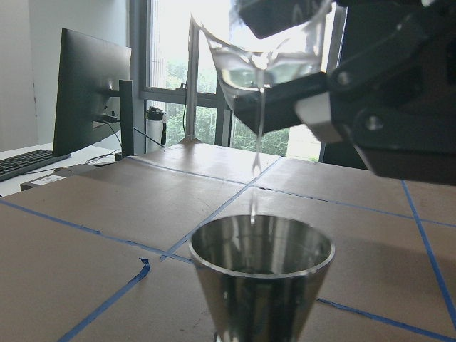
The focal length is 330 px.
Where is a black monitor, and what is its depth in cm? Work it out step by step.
Pixel: (94, 92)
Opposite edges: (93, 143), (94, 37)
Size in the image = sqrt((94 - 93)**2 + (143 - 37)**2) = 106 px
Real size ~ 31.3 cm
Depth = focal length * real size / size in the image = 330 * 31.3 / 106 = 97.4 cm
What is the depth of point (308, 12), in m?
0.120
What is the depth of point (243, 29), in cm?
12.2
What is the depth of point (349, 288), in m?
0.467
